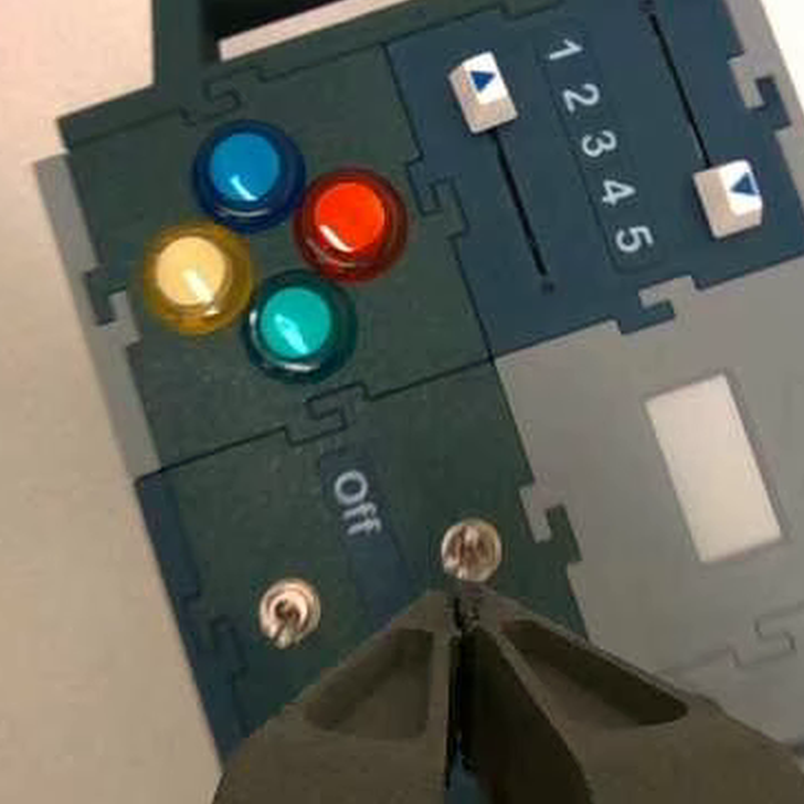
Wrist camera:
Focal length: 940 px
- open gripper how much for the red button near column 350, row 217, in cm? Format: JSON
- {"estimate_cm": 3.2}
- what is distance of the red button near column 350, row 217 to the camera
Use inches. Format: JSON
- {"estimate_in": 10.4}
